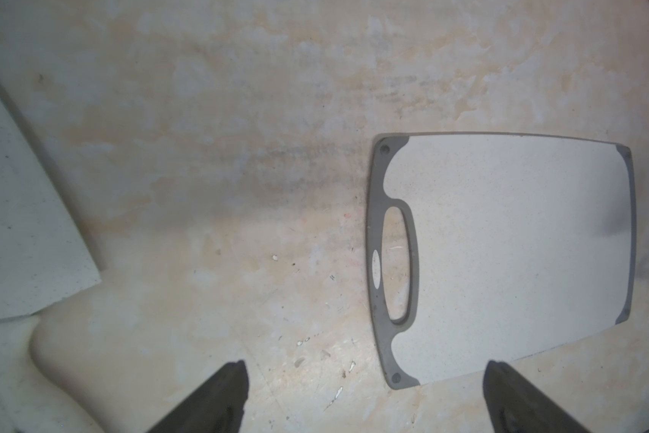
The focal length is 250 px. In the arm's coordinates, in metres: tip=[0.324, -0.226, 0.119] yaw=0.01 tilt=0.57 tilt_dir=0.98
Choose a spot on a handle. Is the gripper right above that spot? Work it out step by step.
Handle: at (388, 327)
Spot straight below the gripper: (310, 292)
Error right in the picture ≈ 0.065 m
Error up in the picture ≈ -0.034 m
Picture right, in the arm's axes = (cos(yaw), sin(yaw)) = (cos(0.01), sin(0.01)) = (1.000, 0.010)
Picture up, in the arm's axes = (-sin(yaw), cos(yaw)) = (-0.010, 1.000)
Move = error right × picture right + error up × picture up = 0.065 × (1.000, 0.010) + (-0.034) × (-0.010, 1.000) = (0.065, -0.033) m
New position = tip + move = (0.324, -0.226) + (0.065, -0.033) = (0.389, -0.259) m
Length of the move = √(0.065² + (-0.033)²) = 0.073 m
Lined up (within 0.02 m)? 0.073 ≥ 0.02, so no
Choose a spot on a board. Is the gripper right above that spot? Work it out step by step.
Board: at (517, 207)
Spot straight below the gripper: (310, 292)
Error right in the picture ≈ 0.204 m
Error up in the picture ≈ 0.060 m
Picture right, in the arm's axes = (cos(yaw), sin(yaw)) = (cos(0.01), sin(0.01)) = (1.000, 0.010)
Picture up, in the arm's axes = (-sin(yaw), cos(yaw)) = (-0.010, 1.000)
Move = error right × picture right + error up × picture up = 0.204 × (1.000, 0.010) + 0.060 × (-0.010, 1.000) = (0.203, 0.062) m
New position = tip + move = (0.324, -0.226) + (0.203, 0.062) = (0.527, -0.164) m
Length of the move = √(0.203² + 0.062²) = 0.212 m
Lined up (within 0.02 m)? 0.212 ≥ 0.02, so no
